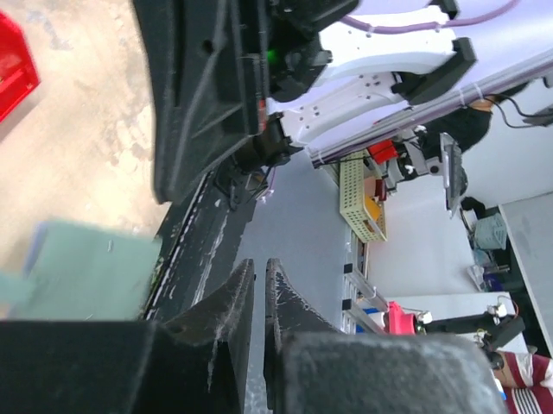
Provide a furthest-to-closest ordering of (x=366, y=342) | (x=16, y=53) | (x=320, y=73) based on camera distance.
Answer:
1. (x=16, y=53)
2. (x=320, y=73)
3. (x=366, y=342)

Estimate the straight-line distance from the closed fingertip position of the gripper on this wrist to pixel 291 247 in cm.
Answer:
62.0

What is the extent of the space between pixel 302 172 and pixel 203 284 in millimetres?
490

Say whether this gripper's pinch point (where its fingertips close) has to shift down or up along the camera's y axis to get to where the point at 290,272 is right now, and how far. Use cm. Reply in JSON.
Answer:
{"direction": "down", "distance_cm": 11.2}

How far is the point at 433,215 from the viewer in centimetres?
304.5

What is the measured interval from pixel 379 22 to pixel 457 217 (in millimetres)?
2929

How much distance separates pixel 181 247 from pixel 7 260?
0.220m

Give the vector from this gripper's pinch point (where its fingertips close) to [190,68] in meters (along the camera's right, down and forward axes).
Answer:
(-0.038, -0.098, 0.023)

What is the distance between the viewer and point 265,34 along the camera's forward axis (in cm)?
20.4

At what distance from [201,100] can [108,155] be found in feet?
1.122

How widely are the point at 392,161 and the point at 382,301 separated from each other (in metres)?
0.711

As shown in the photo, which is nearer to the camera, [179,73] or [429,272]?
[179,73]

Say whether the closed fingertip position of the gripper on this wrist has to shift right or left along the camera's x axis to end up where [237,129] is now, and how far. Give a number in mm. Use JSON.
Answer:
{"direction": "left", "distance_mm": 20}

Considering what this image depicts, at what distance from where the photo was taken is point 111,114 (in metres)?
0.483

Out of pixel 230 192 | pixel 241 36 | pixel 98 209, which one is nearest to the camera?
pixel 241 36

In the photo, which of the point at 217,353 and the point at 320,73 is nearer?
the point at 217,353

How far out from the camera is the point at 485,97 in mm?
774

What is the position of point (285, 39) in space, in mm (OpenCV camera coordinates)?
(4, -152, 297)

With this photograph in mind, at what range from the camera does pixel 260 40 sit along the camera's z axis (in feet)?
0.667

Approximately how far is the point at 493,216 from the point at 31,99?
11.108ft

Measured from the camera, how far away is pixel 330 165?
3.615ft

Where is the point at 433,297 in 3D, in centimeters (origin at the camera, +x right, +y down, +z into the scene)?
(116.1, 67.1, 254.4)

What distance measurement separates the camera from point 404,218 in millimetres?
3201

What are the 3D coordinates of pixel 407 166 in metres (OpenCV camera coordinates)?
(0.567, -0.193, 1.503)

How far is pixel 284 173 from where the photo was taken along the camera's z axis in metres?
0.836

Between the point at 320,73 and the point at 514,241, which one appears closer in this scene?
the point at 320,73

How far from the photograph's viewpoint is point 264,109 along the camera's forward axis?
0.229 metres
